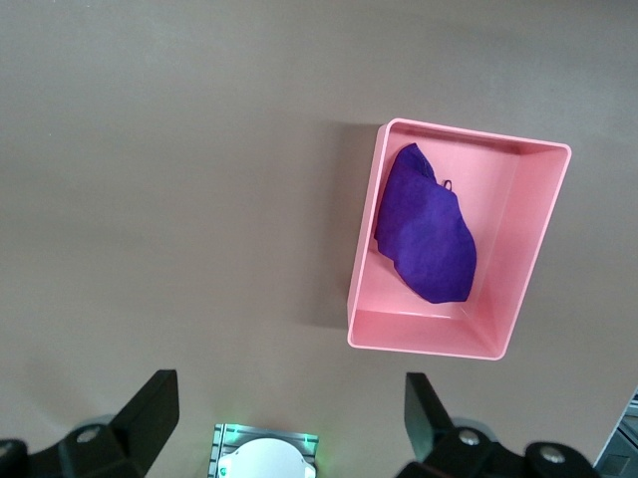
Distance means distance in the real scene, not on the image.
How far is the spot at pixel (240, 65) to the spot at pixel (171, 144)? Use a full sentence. A straight line from the spot at pixel (240, 65) to the spot at pixel (171, 144) would be 14.9 cm long.
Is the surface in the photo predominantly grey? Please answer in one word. Yes
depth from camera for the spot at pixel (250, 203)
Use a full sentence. The photo places the spot at pixel (250, 203) at a depth of 58.4 cm.
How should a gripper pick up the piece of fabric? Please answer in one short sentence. The gripper should pinch a raised fold of the fabric and lift it straight upward.
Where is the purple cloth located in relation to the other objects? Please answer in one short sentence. The purple cloth is inside the pink bin.
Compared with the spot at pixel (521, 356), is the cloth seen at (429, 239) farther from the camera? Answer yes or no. no
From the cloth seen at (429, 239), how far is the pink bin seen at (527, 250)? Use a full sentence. The vector from the cloth seen at (429, 239) to the pink bin seen at (527, 250) has a length of 13.5 cm.
